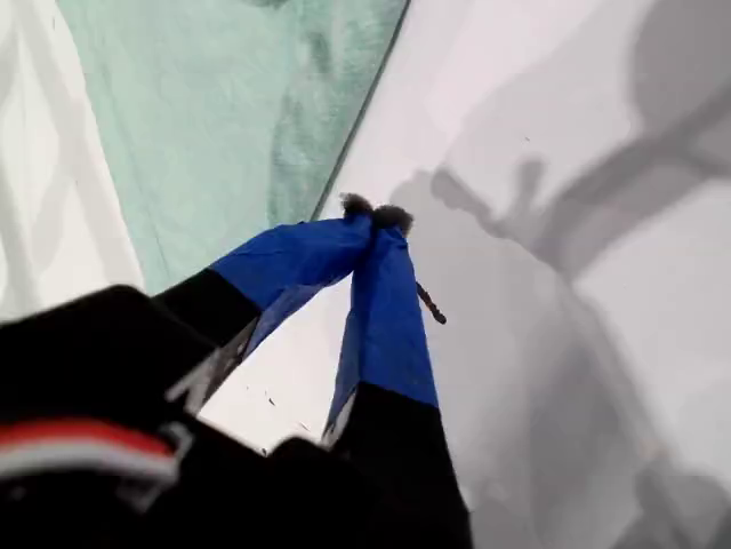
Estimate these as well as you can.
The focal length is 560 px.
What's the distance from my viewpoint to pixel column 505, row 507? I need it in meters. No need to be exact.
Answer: 0.22
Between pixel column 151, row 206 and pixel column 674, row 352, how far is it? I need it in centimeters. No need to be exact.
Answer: 32
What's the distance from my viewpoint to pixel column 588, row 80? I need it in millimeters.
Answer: 188
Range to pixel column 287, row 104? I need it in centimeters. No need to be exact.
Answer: 28
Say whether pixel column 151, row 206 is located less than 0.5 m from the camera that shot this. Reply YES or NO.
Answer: YES
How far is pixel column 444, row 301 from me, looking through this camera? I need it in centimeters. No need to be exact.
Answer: 23
